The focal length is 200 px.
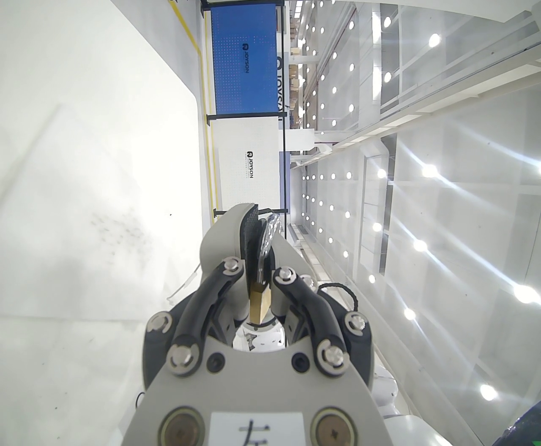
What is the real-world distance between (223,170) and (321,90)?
7.572m

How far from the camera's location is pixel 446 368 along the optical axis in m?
4.411

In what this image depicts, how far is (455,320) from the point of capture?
4.328 meters

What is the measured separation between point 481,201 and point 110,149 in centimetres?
596.3

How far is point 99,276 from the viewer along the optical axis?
0.809 feet

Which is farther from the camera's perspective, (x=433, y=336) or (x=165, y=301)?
(x=433, y=336)

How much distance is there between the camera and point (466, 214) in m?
4.142

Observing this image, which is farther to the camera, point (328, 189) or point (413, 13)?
point (328, 189)

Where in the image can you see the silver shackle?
(270, 232)

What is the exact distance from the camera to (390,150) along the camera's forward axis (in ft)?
19.351

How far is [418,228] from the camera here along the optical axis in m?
5.151

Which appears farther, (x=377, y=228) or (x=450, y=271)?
(x=377, y=228)

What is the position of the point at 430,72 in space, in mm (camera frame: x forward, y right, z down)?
(4235, 3818, -3432)

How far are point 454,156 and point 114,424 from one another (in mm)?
6295

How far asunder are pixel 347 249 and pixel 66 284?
8.517 meters

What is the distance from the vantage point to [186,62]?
2.085 meters

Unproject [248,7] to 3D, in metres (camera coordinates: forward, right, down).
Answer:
(2.492, -0.188, -2.858)

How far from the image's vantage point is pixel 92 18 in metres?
0.211
